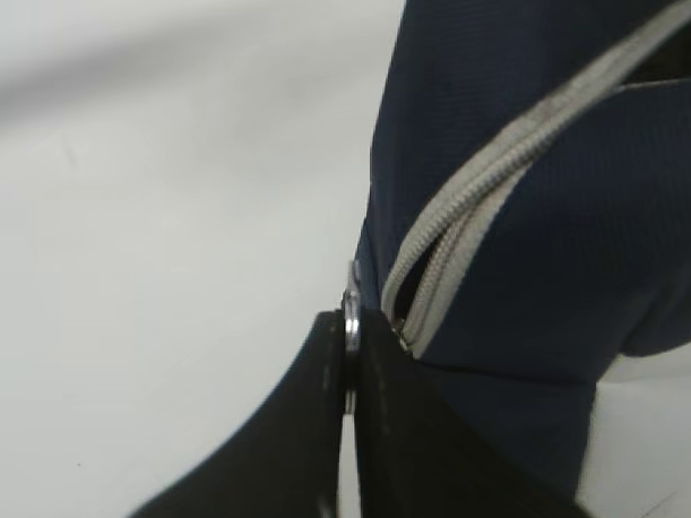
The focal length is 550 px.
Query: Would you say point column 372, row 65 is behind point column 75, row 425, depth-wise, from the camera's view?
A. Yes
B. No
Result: A. Yes
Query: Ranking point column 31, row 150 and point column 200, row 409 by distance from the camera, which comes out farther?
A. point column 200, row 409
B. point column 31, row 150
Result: B. point column 31, row 150
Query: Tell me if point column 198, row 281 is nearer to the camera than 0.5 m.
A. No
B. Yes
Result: B. Yes
